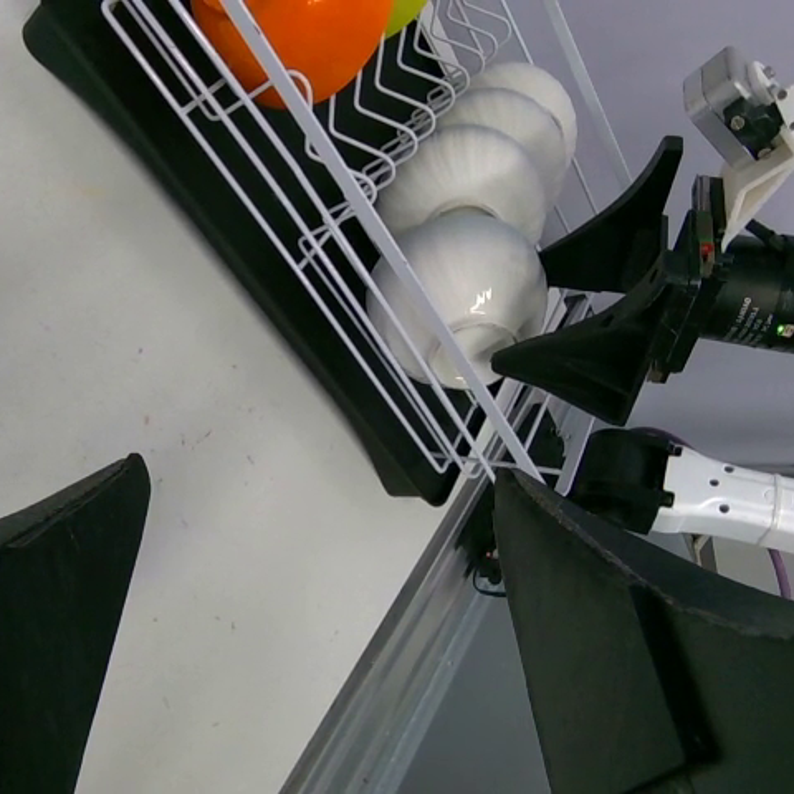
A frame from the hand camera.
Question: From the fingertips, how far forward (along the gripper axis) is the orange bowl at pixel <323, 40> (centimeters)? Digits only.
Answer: 26

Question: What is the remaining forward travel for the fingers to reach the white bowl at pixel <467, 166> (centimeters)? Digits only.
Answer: 28

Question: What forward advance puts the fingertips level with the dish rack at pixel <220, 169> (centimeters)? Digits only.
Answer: 25

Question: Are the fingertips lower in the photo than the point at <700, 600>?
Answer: no

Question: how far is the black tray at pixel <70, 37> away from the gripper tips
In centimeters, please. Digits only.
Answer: 30

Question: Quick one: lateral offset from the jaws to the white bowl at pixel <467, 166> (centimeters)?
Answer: right 8

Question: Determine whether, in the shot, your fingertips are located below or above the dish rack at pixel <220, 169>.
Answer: below

